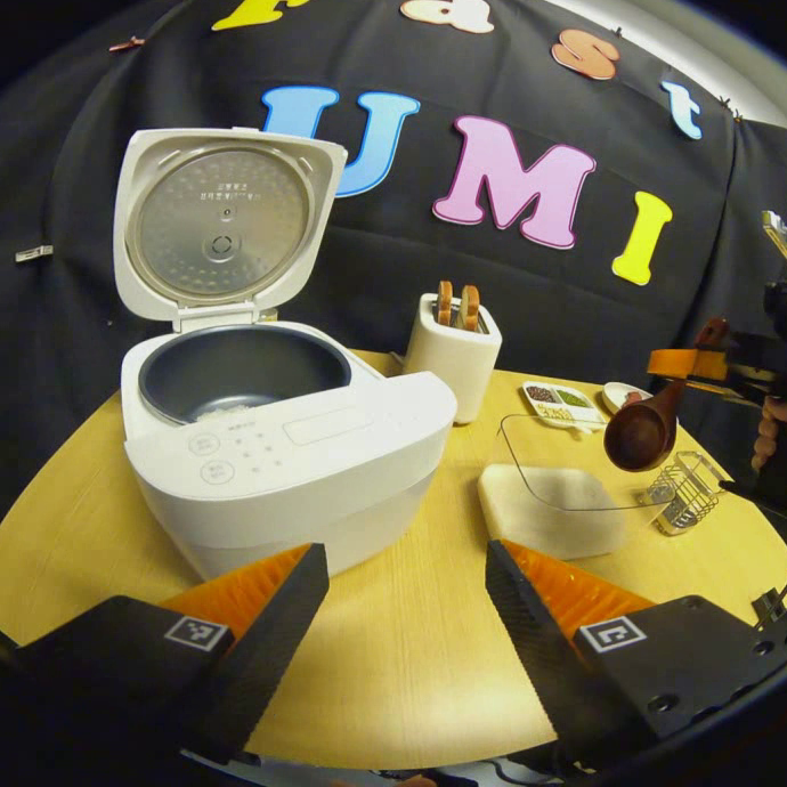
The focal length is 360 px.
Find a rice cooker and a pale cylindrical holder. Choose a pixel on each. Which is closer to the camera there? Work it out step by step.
Rice cooker: pixel (282, 446), depth ≈ 19.1 cm
Pale cylindrical holder: pixel (454, 351), depth ≈ 50.5 cm
Comparison: 19.1 < 50.5
Answer: rice cooker
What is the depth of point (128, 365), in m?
0.280
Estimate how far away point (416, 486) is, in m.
0.265
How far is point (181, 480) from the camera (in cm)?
15.4
